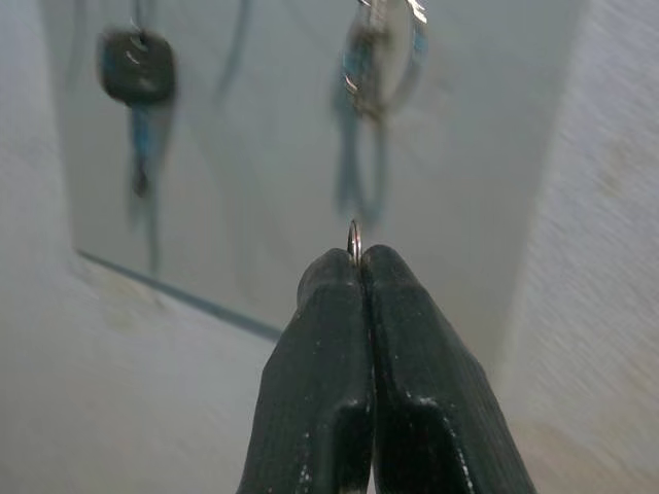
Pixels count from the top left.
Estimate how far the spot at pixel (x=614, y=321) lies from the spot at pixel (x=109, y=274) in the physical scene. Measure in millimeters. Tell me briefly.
Close to 269 mm.
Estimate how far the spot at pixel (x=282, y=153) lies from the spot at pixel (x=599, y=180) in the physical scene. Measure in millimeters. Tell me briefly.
Close to 115 mm.
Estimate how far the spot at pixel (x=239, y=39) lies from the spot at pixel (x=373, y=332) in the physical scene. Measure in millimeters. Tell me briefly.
Close to 153 mm.
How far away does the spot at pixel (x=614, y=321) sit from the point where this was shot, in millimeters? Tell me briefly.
I'd say 135 mm.
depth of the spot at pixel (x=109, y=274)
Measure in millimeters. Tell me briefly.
Maybe 268 mm.
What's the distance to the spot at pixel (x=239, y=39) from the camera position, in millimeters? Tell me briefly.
173 mm, roughly.
